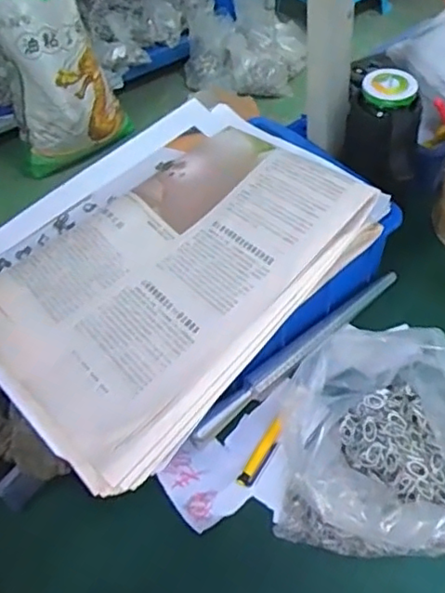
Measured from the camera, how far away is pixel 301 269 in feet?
1.414

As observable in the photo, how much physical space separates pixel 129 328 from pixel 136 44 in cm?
165.2

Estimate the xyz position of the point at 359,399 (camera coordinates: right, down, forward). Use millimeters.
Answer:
(109, 77, 469)

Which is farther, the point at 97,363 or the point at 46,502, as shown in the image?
the point at 46,502

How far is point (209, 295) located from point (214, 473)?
0.138 meters

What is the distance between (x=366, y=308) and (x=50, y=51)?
1.272 meters

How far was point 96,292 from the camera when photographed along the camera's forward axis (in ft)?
1.548

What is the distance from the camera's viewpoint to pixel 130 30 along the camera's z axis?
182.5 centimetres

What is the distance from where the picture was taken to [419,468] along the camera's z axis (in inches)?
17.22

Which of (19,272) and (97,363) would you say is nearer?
(97,363)

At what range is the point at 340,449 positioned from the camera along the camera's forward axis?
0.453 meters

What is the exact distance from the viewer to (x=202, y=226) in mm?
490

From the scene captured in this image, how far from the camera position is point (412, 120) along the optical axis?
0.485 m

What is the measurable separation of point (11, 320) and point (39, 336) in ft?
0.097

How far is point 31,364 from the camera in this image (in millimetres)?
452

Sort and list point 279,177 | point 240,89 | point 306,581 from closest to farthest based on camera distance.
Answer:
point 306,581 → point 279,177 → point 240,89

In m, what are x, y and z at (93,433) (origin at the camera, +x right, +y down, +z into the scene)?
(-0.081, 0.084, 0.409)

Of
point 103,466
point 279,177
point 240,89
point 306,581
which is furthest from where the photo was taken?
point 240,89

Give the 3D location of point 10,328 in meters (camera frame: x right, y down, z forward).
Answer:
(-0.158, 0.020, 0.472)

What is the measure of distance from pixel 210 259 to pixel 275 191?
80 mm

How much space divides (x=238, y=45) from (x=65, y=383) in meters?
1.693

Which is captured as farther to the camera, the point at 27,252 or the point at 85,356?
the point at 27,252

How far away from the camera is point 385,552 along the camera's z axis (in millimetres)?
432
